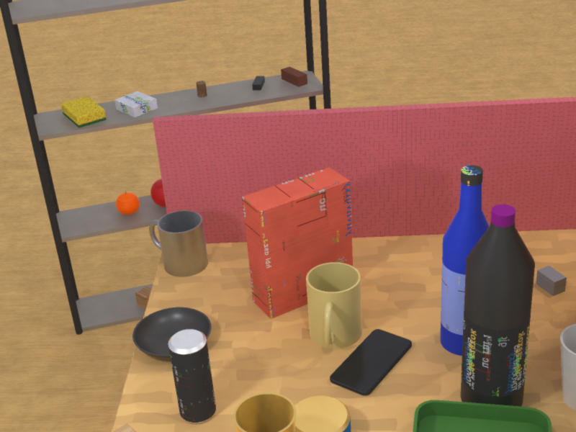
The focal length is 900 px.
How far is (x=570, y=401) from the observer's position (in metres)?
1.25

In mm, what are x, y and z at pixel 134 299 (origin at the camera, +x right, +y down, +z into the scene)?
(-446, 241, 2599)

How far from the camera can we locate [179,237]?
1.57 meters

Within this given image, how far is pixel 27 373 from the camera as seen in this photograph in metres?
2.36

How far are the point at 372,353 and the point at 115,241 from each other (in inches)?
66.23

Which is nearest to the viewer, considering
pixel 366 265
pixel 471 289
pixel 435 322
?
pixel 471 289

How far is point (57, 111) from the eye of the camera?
7.630 feet

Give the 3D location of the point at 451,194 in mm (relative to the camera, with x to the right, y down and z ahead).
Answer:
(323, -42, 1766)

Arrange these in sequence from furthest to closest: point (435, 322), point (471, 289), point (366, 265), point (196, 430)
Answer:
point (366, 265) > point (435, 322) > point (196, 430) > point (471, 289)

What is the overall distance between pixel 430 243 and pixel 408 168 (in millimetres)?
168

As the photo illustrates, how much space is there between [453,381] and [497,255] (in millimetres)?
271

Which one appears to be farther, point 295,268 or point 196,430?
point 295,268

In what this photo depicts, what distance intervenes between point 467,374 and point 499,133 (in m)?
0.61

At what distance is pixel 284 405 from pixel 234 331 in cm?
30.9

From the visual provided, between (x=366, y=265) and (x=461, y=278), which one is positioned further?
(x=366, y=265)

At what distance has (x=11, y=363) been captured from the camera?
2397mm

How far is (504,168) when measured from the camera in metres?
1.73

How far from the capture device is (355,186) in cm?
176.4

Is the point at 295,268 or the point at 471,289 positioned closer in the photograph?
the point at 471,289

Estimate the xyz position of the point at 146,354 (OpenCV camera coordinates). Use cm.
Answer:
(-22.5, 22.0, 142.5)

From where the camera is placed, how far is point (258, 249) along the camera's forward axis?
4.711 ft

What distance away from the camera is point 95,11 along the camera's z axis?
2.09 metres

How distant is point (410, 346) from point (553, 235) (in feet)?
1.41
